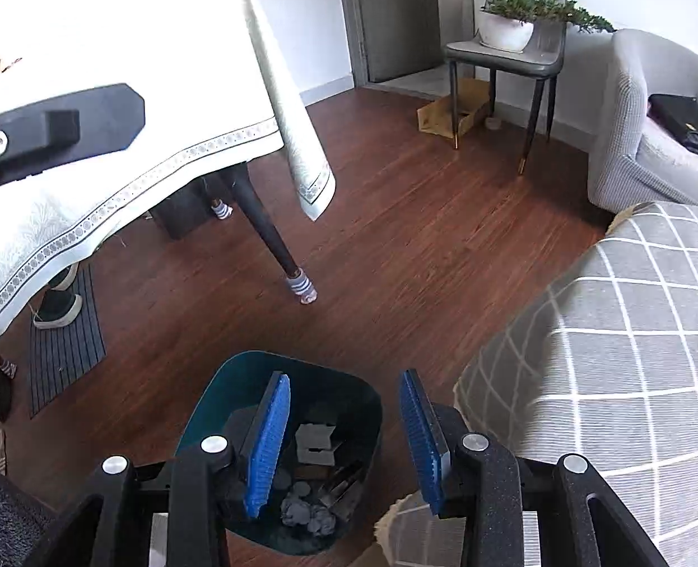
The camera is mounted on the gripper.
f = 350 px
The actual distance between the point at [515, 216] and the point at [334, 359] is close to 70.3 cm.
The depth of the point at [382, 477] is 54.6 cm.
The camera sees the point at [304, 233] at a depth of 102.6 cm.
